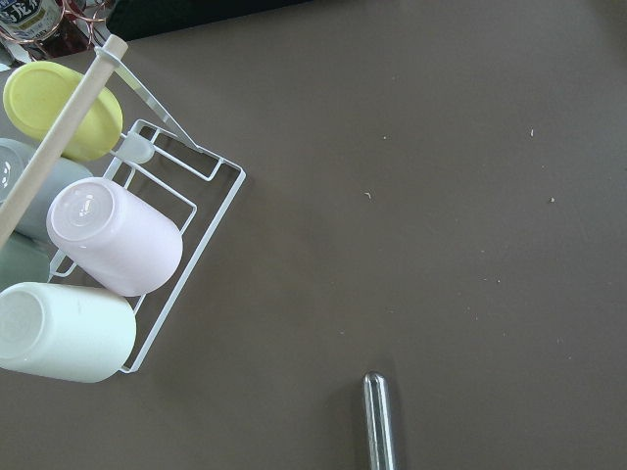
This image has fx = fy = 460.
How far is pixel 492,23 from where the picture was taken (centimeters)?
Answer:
48.5 centimeters or so.
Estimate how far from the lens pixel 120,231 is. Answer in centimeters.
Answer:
Looks like 31.1 centimeters.
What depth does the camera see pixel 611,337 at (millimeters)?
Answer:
That's 413 millimeters.
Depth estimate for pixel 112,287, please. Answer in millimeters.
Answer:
Looks like 353 millimeters.
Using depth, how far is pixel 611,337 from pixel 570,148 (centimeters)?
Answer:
It comes to 18.4 centimeters.
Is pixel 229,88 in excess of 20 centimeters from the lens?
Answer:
Yes
